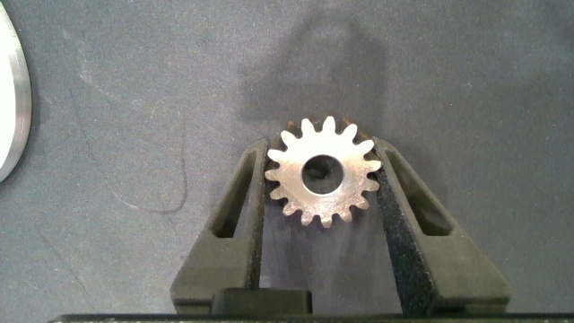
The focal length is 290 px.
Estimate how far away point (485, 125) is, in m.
0.12
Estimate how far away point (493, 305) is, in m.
0.06
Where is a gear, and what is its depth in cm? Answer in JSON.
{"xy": [327, 146], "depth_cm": 10.8}
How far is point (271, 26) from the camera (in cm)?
11.4
